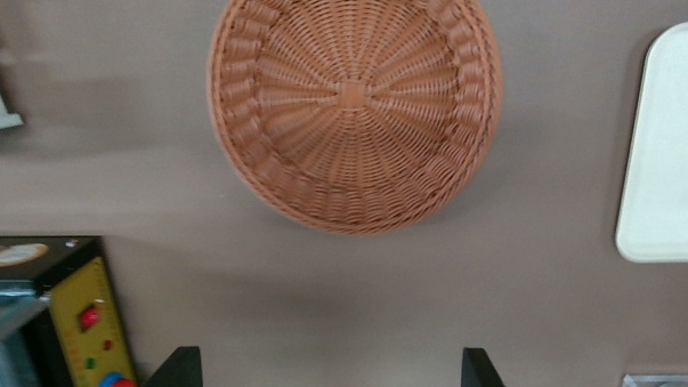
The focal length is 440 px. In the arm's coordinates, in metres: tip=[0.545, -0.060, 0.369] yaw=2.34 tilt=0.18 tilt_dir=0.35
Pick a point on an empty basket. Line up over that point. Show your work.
Empty basket: pixel (353, 81)
Where the gripper would land: (378, 156)
Offset right in the picture ~ -0.027 m
Offset up in the picture ~ 0.082 m
Picture right, in the arm's axes = (cos(yaw), sin(yaw)) = (cos(2.34), sin(2.34)) = (-0.696, 0.718)
Picture up, in the arm's axes = (-sin(yaw), cos(yaw)) = (-0.718, -0.696)
Move = offset right * picture right + offset up * picture up = -0.027 * (-0.696, 0.718) + 0.082 * (-0.718, -0.696) = (-0.040, -0.076) m
Target = tip + move = (0.545, -0.060) + (-0.040, -0.076) = (0.505, -0.136) m
Distance to move = sqrt((-0.040)**2 + (-0.076)**2) = 0.086 m
Lined up before the move (within 0.02 m)? 0.086 >= 0.02, so no
